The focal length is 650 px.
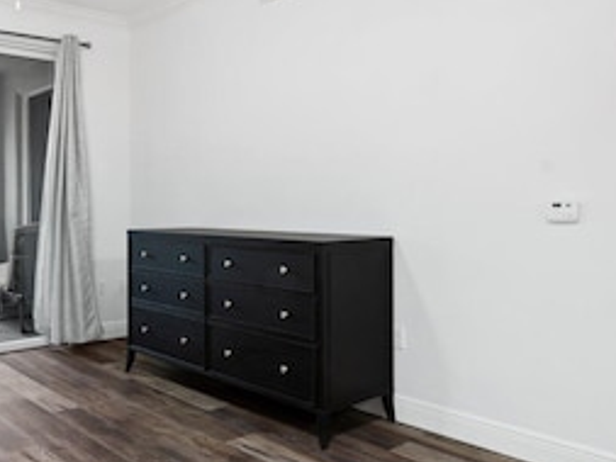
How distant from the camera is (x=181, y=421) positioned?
3.42 meters

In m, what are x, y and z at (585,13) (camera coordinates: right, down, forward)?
(1.12, -0.91, 2.87)

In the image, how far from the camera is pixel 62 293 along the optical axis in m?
4.86

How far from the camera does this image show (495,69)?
3.14m

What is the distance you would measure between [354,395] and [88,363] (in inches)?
83.8

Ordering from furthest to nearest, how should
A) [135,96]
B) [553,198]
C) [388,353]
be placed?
[135,96]
[388,353]
[553,198]

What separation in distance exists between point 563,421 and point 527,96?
1410 mm

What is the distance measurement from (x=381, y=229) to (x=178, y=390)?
1.58m

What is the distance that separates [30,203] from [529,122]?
3.76m

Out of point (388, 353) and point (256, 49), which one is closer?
point (388, 353)

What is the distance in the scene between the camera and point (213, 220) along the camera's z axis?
15.3 ft

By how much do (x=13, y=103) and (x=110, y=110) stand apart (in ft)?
2.68

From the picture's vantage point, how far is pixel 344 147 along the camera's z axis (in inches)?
148

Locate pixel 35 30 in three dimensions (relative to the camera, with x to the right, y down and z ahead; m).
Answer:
(-2.15, -1.58, 4.75)

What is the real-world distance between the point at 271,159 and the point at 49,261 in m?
2.00

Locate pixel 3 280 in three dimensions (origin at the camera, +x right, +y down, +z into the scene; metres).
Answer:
(-2.40, 0.39, 4.79)

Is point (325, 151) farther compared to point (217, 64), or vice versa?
point (217, 64)

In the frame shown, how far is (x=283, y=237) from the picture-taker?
3537mm

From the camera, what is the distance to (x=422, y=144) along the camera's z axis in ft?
11.2

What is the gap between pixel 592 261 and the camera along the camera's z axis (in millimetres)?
2899

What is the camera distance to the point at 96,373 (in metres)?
4.25

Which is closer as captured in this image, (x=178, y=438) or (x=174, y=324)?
(x=178, y=438)

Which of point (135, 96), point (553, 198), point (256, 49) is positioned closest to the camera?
point (553, 198)
